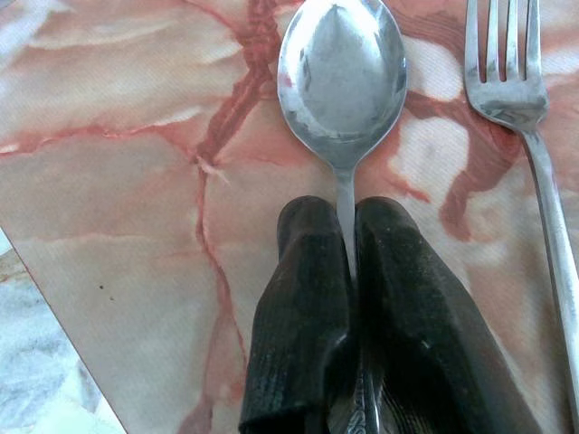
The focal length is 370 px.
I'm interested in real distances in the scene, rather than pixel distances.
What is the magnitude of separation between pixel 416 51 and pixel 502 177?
0.171 ft

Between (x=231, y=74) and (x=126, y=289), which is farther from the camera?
(x=231, y=74)

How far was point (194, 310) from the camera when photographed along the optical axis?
0.099 metres

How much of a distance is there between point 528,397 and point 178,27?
16.4cm

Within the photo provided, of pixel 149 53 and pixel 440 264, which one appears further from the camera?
pixel 149 53

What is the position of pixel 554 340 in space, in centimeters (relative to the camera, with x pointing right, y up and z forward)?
(6.2, -3.0, 8.7)

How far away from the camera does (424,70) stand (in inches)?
4.78

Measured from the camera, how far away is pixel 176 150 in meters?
0.120

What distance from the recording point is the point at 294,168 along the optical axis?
0.113 meters

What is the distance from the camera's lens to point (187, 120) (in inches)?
4.91

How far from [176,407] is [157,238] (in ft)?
0.151

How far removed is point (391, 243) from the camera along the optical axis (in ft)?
0.246

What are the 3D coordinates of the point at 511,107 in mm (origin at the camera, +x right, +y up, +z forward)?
(69, 35, 115)

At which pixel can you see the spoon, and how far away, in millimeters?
(342, 72), 119 millimeters

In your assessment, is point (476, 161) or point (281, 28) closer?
point (476, 161)

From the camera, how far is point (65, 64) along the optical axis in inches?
5.50

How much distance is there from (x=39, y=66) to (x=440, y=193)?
0.508 feet

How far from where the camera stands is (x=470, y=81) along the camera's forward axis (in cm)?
12.0
